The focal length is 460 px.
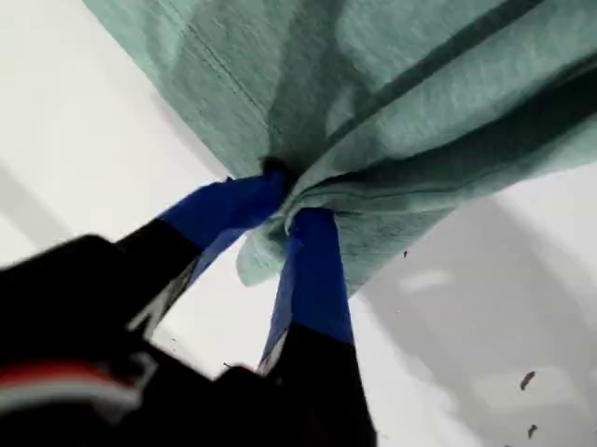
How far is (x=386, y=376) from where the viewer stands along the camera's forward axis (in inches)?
8.34
